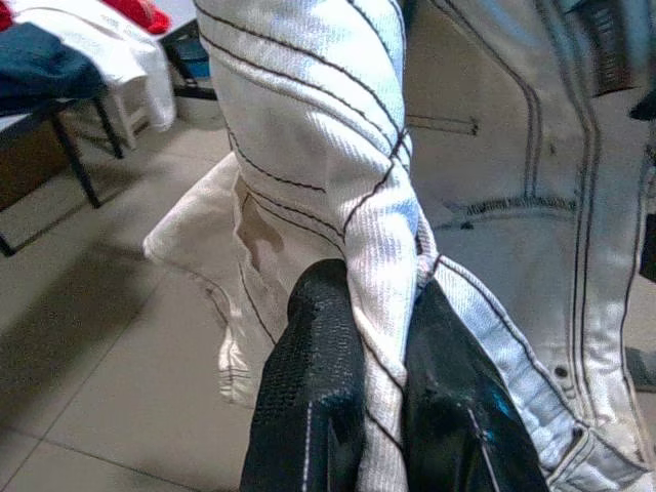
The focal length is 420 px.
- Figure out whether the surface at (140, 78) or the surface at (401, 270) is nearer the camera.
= surface at (401, 270)
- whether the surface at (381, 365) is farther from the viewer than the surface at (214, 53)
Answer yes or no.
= no
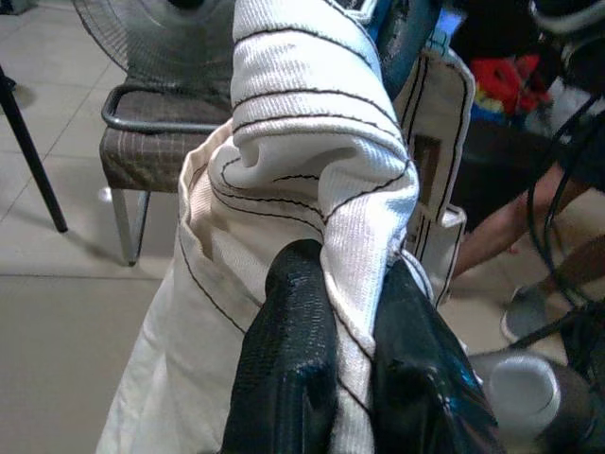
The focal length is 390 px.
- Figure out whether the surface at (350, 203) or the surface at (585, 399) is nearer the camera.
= surface at (350, 203)
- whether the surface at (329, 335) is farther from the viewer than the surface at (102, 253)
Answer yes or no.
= no
